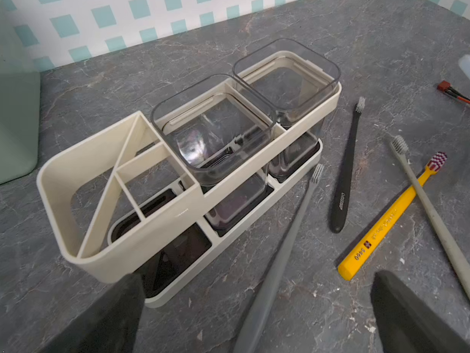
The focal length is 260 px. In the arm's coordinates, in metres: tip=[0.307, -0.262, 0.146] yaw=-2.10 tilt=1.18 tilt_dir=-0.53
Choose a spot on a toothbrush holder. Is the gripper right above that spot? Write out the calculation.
Toothbrush holder: at (125, 254)
Spot straight below the gripper: (257, 334)
Offset right in the image ≈ -0.069 m
Offset up in the image ≈ 0.022 m
Image right, in the arm's axes = (cos(yaw), sin(yaw)) = (cos(-2.10), sin(-2.10)) = (-0.505, -0.863)
Image up, in the arm's axes = (-sin(yaw), cos(yaw)) = (0.863, -0.505)
Move = offset right * image right + offset up * image up = -0.069 * (-0.505, -0.863) + 0.022 * (0.863, -0.505) = (0.054, 0.048) m
New position = tip + move = (0.307, -0.262) + (0.054, 0.048) = (0.361, -0.214) m
Length of the move = sqrt(0.054^2 + 0.048^2) = 0.072 m
Lined up (within 0.02 m)? 0.072 >= 0.02, so no
